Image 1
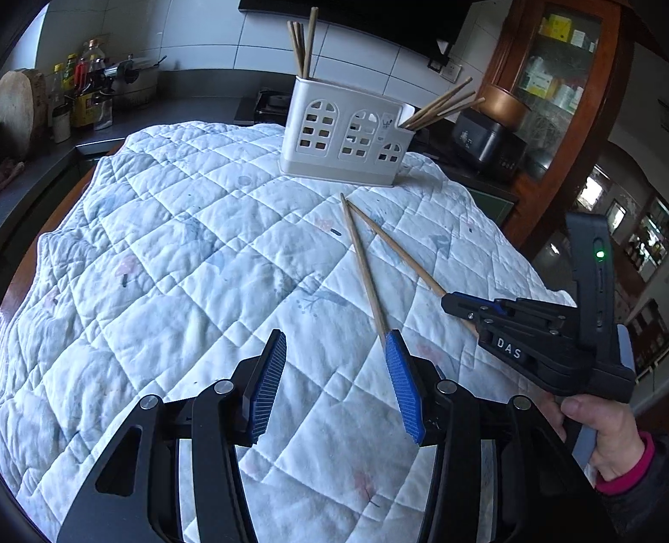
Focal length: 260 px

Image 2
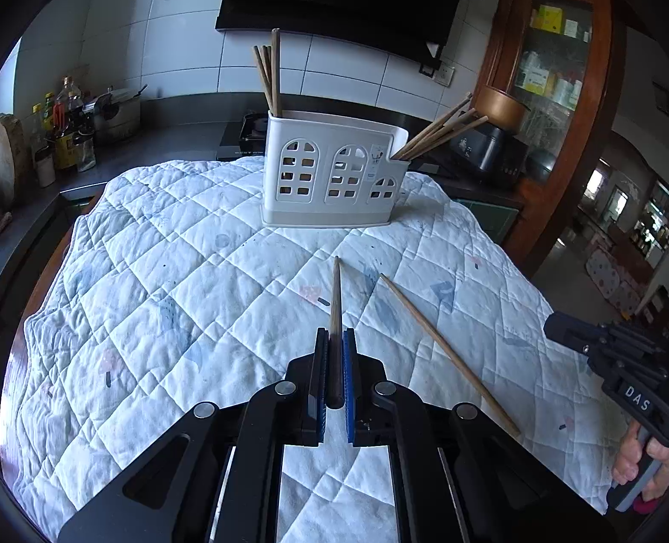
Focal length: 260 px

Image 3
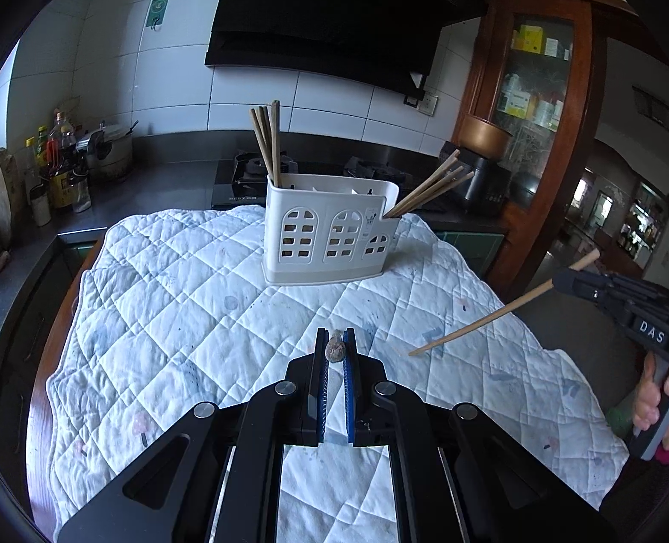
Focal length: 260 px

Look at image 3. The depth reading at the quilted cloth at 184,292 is 31.8 cm.
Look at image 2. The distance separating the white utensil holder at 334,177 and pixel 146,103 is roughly 92.5 cm.
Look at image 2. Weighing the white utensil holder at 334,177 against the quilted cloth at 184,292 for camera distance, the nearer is the quilted cloth.
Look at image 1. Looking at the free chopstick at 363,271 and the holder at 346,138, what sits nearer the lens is the free chopstick.
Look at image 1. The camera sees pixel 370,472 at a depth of 12.7 cm.
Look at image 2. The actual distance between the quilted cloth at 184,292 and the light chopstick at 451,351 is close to 27.2 cm.
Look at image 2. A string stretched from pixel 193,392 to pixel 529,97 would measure 145.5 cm.
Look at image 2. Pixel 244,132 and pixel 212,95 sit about 33.6 cm from each other.
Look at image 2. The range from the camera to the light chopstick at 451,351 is 23.8 cm.
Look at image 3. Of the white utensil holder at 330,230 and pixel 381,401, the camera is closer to pixel 381,401.
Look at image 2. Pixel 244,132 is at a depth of 64.2 cm.
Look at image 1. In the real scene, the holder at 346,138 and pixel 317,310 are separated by 25.7 cm, point to point.
